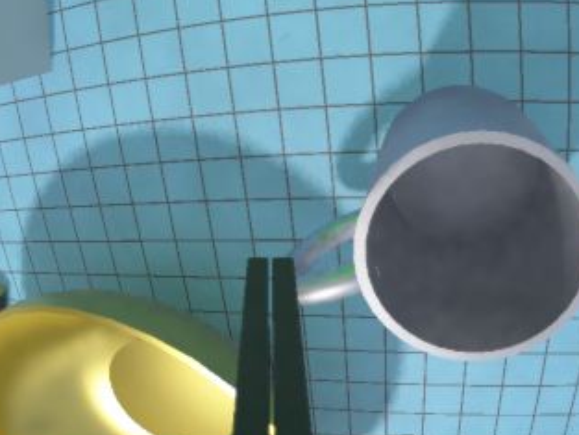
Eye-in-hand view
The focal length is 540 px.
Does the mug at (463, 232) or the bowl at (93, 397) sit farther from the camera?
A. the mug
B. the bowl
B.
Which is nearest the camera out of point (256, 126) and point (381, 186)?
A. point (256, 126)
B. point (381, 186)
B.
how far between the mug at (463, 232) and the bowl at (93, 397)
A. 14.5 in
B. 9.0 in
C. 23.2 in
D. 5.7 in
B.
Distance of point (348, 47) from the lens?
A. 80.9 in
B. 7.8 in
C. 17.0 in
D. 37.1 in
B.
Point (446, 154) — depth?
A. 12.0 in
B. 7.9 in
B.
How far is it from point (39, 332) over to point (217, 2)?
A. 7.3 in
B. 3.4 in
A.
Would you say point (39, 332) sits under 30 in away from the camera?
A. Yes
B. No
A.
